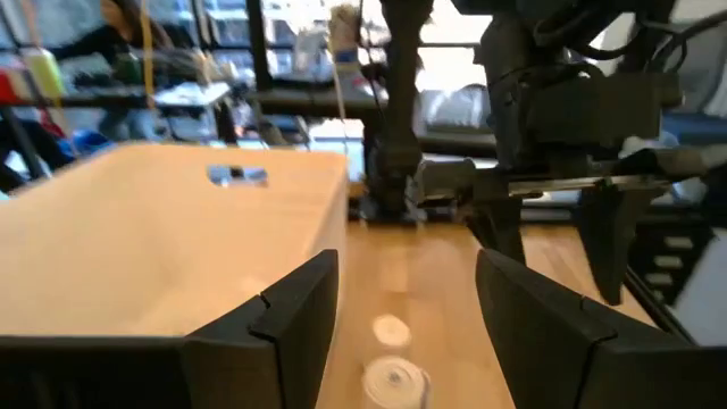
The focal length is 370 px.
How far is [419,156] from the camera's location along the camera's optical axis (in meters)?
0.638

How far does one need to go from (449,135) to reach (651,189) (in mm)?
717

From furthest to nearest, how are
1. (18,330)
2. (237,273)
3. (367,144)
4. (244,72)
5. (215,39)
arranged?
(215,39) → (244,72) → (367,144) → (237,273) → (18,330)

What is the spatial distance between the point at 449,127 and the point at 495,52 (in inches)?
27.42

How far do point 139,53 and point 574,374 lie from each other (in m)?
2.275

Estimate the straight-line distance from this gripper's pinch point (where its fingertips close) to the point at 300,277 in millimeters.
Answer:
34

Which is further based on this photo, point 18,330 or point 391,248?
point 391,248

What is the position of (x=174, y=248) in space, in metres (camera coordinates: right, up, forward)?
(-0.261, -0.055, 0.497)

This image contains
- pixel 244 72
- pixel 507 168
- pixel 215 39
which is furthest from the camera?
pixel 215 39

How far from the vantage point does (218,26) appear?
2994mm

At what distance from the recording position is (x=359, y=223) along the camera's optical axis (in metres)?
0.711

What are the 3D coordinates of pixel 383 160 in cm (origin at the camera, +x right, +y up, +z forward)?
(2.9, 8.2, 64.4)

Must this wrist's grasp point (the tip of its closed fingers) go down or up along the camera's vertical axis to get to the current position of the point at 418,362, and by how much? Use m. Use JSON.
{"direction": "down", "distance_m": 0.165}

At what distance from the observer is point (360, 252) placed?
2.063 ft

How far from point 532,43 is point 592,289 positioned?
1.432ft

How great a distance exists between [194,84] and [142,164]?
1.721m

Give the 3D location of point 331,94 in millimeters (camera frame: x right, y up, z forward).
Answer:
(-95, 301, 980)

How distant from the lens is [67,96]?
1706mm

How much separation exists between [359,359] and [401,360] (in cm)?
13.7

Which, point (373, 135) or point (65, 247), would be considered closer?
point (65, 247)

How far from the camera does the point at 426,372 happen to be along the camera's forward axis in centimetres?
42.3

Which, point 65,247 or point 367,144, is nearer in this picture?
point 65,247

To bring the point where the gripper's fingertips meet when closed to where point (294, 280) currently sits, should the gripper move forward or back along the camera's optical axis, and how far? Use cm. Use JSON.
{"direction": "back", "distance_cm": 2.4}

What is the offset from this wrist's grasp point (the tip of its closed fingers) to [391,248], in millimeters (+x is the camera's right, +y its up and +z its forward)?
(32, -51, 531)

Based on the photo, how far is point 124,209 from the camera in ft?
1.403

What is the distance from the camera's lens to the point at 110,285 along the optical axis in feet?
1.352

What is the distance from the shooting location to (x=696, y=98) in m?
2.532
